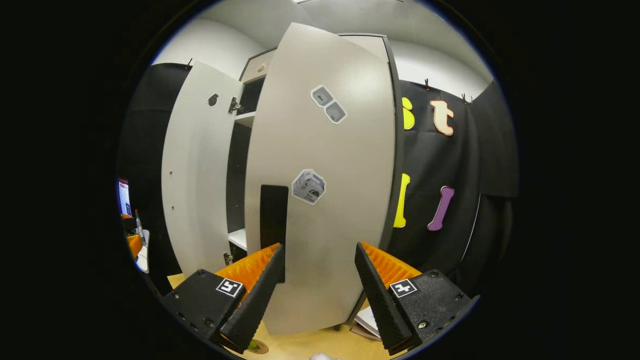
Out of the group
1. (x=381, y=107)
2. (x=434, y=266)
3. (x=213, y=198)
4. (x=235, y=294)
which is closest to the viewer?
(x=235, y=294)

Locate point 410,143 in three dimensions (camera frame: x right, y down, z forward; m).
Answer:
(0.505, -0.243, 0.765)

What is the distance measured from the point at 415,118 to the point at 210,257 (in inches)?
48.84

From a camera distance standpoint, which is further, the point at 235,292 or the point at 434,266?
the point at 434,266

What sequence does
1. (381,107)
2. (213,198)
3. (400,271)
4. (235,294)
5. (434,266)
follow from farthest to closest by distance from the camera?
(434,266) > (213,198) > (381,107) > (400,271) > (235,294)

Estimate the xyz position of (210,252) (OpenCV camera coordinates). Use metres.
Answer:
(-0.364, 0.263, 0.375)

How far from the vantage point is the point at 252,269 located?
0.093 meters

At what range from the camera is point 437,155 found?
2.292ft

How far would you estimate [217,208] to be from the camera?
0.428 m

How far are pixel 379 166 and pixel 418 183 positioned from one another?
613 millimetres

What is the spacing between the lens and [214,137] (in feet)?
1.264

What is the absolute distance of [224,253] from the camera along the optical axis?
0.430m

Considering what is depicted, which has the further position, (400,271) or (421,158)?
(421,158)

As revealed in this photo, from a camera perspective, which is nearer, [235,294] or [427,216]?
[235,294]

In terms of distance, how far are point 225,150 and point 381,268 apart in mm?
525

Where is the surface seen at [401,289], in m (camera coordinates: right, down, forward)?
(0.047, 0.069, 0.058)

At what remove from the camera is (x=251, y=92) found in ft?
1.532

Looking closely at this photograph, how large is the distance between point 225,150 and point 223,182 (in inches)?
4.68

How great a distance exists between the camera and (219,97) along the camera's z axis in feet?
1.140

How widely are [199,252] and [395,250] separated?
94.7cm

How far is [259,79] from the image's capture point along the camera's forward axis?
1.327 feet

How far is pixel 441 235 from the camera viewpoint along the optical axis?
66.0cm
